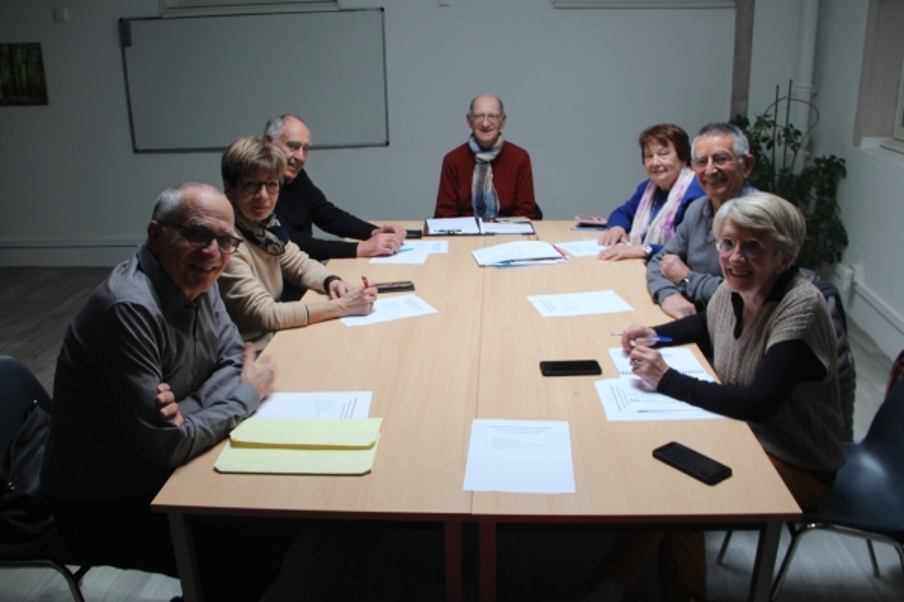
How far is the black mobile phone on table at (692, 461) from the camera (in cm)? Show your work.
Edges: (659, 446), (725, 479)
Physical size ~ 15.3 cm
Size in the image = sqrt((725 - 659)**2 + (479 - 446)**2) = 74 px
Focal length ~ 740 px
Depth = focal length * physical size / size in the image = 740 * 15.3 / 74 = 153.0 cm
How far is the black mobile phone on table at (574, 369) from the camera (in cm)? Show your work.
Edges: (540, 369), (601, 368)
Physical size ~ 16.4 cm
Size in the image = sqrt((601 - 540)**2 + (369 - 368)**2) = 61 px
Depth = focal length * physical size / size in the image = 740 * 16.4 / 61 = 199.0 cm
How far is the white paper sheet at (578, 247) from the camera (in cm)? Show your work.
Edges: (561, 249), (604, 247)
Physical size ~ 19.2 cm
Size in the image = sqrt((604 - 561)**2 + (249 - 247)**2) = 43 px
Depth = focal length * physical size / size in the image = 740 * 19.2 / 43 = 330.4 cm
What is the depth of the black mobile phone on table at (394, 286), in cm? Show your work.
Edges: (376, 287), (414, 285)
Physical size ~ 14.1 cm
Size in the image = sqrt((414 - 376)**2 + (287 - 285)**2) = 38 px
Depth = focal length * physical size / size in the image = 740 * 14.1 / 38 = 274.6 cm
